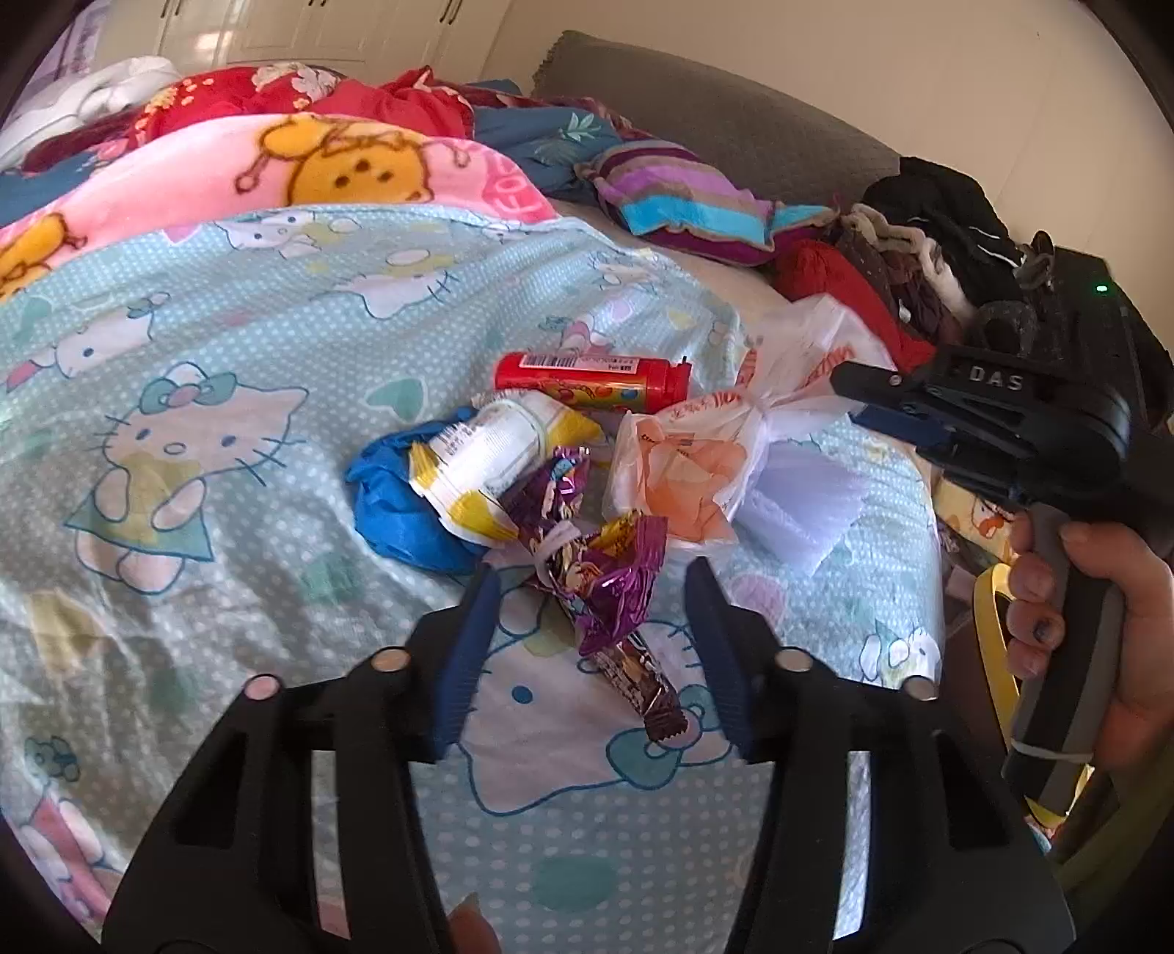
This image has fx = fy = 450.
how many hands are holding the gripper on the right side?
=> One hand is holding it.
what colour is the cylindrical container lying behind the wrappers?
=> Mostly red
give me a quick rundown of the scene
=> A small pile of wrappers, plastic bags and a cylindrical container sits on a bed with a cartoon cat print cover. Blankets, a striped pillow and clothes are heaped toward the back, near a padded headboard. A hand on the right holds a second black gripper.
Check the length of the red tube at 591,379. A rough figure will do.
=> roughly 9 cm
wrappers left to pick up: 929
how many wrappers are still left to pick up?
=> There are 929 wrappers left to pick up.
